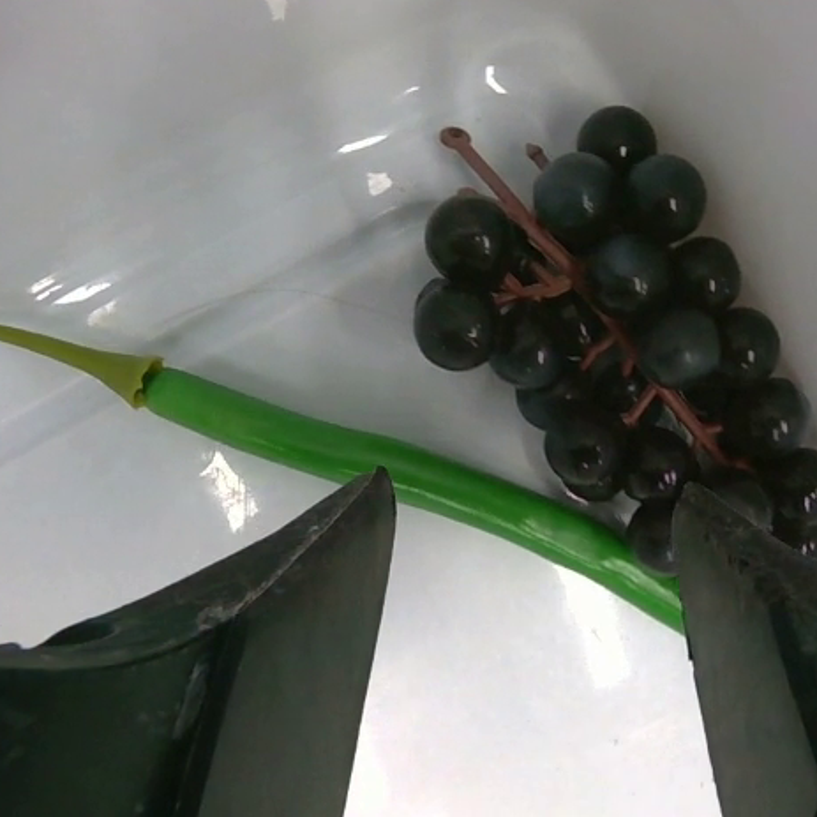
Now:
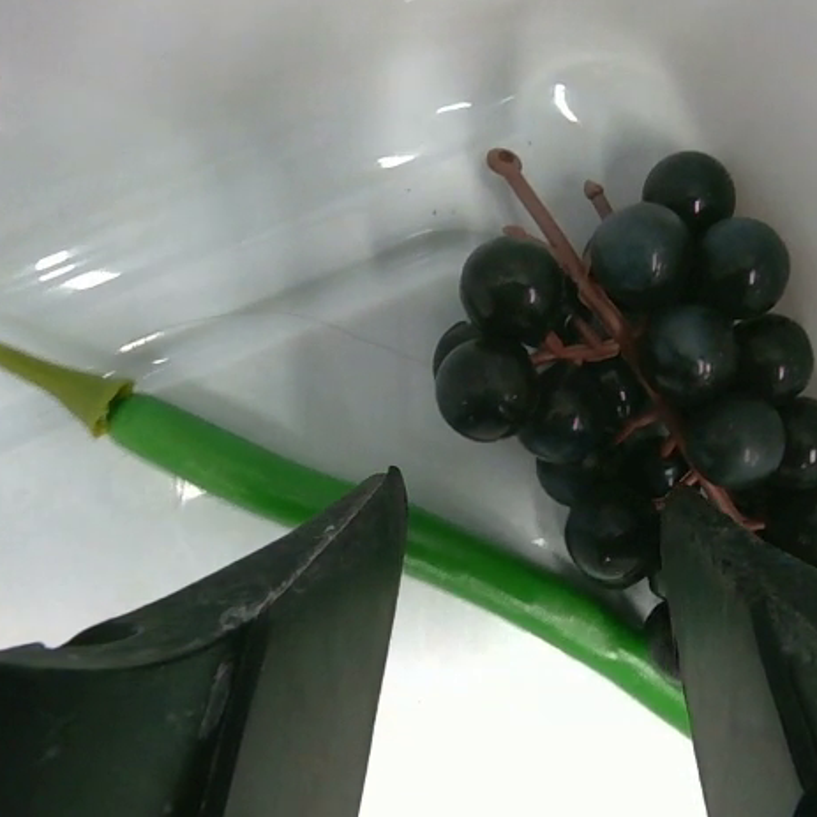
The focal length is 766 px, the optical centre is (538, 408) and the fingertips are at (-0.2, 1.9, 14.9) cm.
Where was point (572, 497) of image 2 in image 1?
[548, 420]
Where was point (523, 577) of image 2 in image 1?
[515, 501]
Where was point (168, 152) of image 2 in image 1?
[167, 159]
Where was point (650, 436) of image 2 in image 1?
[612, 362]
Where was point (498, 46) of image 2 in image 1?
[434, 40]
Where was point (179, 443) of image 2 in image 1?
[205, 408]
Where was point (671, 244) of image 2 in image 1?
[598, 183]
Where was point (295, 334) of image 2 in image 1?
[292, 306]
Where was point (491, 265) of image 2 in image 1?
[447, 220]
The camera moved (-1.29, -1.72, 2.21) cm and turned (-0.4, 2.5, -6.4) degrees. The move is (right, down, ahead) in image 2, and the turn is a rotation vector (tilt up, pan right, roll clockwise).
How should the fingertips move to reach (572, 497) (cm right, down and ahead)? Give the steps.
Same point in image 1: (548, 420)
Lens distortion: small
Corrected for the turn = (548, 420) rotated by (0.4, -2.5, 6.4) degrees = (514, 414)
Shift in y = 414 - 497 = -83 px
Pixels from centre = 414 - 408 = 6 px
Depth = (focal length × move down - pixels from centre × move ahead) / shift = (766 × (-1.72) - 6 × 2.21) / (-83) = (-1317.52 - 13.26) / (-83) = -1330.78 / (-83) = 16.0 cm
Right of the camera = (x - centre x) × depth / focal length = (572 - 538) × 16.0 / 766 = 0.7 cm
Down from the camera = (y - centre y) × depth / focal length = (497 - 408) × 16.0 / 766 = 1.9 cm
From the fingertips = (right, down, depth) - fingertips = (0.7, 1.9, 16.0) - (-0.2, 1.9, 14.9) = (0.9, 0.0, 1.1) cm
Would the fingertips close on that exact spot? maybe
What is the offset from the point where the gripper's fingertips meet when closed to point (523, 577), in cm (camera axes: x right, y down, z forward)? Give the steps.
Same point in image 1: (515, 501)
Lens distortion: small
Corrected for the turn = (515, 501) rotated by (0.4, -2.5, 6.4) degrees = (472, 491)
Shift in y = 491 - 577 = -86 px
Pixels from centre = 491 - 408 = 83 px
Depth = (focal length × move down - pixels from centre × move ahead) / shift = (766 × (-1.72) - 83 × 2.21) / (-86) = (-1317.52 - 183.43) / (-86) = -1500.95 / (-86) = 17.5 cm
Right of the camera = (x - centre x) × depth / focal length = (523 - 538) × 17.5 / 766 = -0.3 cm
Down from the camera = (y - centre y) × depth / focal length = (577 - 408) × 17.5 / 766 = 3.9 cm
From the fingertips = (right, down, depth) - fingertips = (-0.3, 3.9, 17.5) - (-0.2, 1.9, 14.9) = (-0.1, 2.0, 2.6) cm
Would the fingertips close on that exact spot? no
